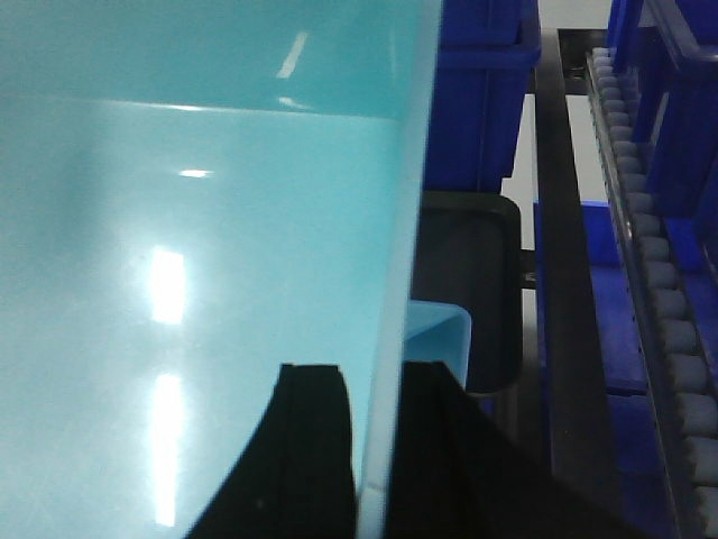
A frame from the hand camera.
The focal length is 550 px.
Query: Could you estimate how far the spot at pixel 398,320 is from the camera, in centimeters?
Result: Somewhere near 10.3 cm.
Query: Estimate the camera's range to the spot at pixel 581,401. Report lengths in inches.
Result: Close to 15.8 in.
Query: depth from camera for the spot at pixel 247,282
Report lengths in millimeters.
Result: Roughly 219 mm.
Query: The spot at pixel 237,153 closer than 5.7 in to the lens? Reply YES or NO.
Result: NO.
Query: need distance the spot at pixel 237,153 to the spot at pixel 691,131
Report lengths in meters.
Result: Estimated: 0.454 m.
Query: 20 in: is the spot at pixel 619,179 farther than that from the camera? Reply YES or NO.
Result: YES.
